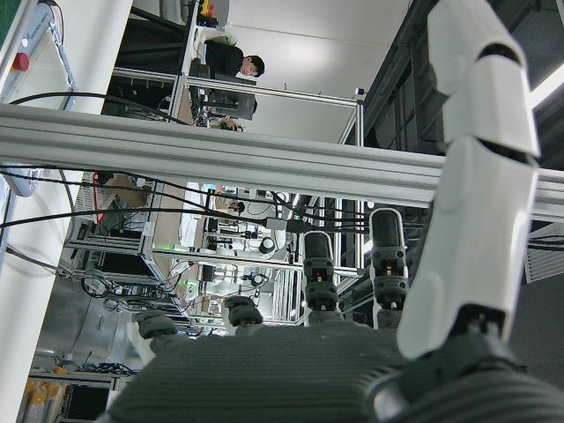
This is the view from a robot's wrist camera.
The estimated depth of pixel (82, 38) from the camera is 103.6 cm.
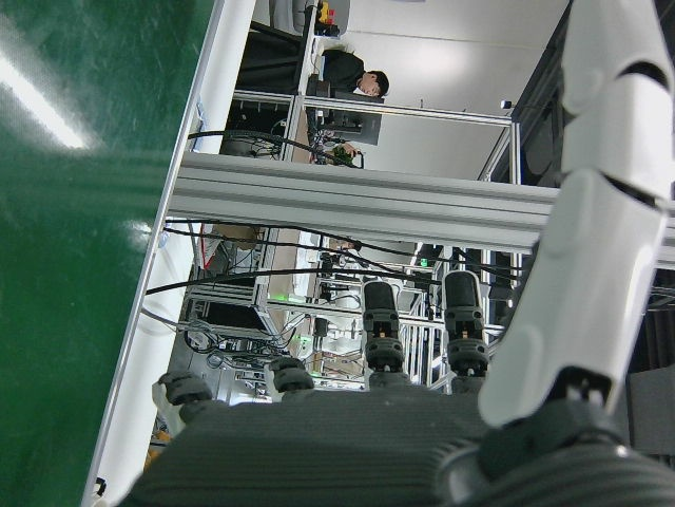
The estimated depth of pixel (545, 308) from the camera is 9.5 cm.
